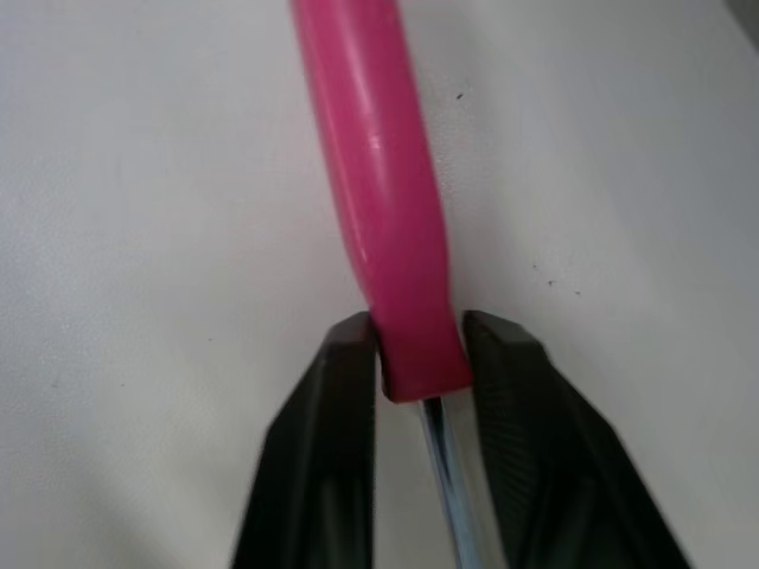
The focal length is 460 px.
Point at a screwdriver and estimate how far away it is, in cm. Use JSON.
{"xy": [374, 177], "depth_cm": 8.1}
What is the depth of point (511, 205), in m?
0.102
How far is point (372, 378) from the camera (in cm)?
7.2
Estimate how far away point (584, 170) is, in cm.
10.1
